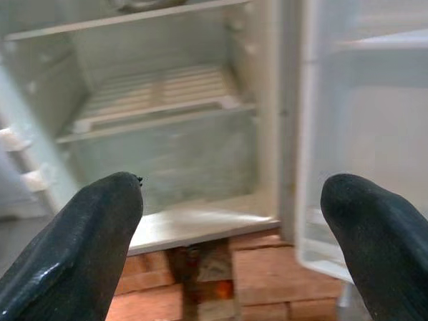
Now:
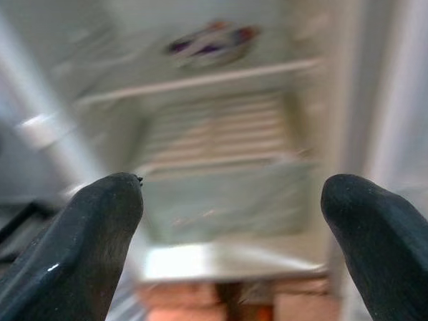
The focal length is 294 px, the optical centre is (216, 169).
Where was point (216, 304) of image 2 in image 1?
[172, 282]
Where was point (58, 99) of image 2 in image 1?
out of view
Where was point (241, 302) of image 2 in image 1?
[199, 280]
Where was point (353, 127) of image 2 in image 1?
[285, 36]
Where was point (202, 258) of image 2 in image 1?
[155, 225]
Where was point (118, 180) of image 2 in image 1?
on the gripper
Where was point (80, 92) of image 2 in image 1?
[6, 29]
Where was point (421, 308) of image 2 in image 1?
on the gripper
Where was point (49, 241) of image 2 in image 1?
on the gripper
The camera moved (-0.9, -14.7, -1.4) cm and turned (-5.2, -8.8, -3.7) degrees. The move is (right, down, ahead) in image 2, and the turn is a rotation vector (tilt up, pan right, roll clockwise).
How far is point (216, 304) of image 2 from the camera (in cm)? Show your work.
Same point in image 1: (172, 282)
Lens distortion: small
With the camera's turn undone = (172, 282) rotated by (5.2, 8.8, 3.7) degrees = (212, 250)
Disparity in y = 250 - 304 = -54 px
Pixels from centre = 250 - 169 = 81 px
Depth = (focal length · move down - pixels from centre · move ahead) / disparity = (294 · (-14.7) - 81 · (-1.4)) / (-54) = (-4321.8 - (-113.4)) / (-54) = -4208.4 / (-54) = 77.9 cm
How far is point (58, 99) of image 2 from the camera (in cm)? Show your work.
Same point in image 1: out of view, so can't triangulate
Estimated depth ≈ 43.5 cm
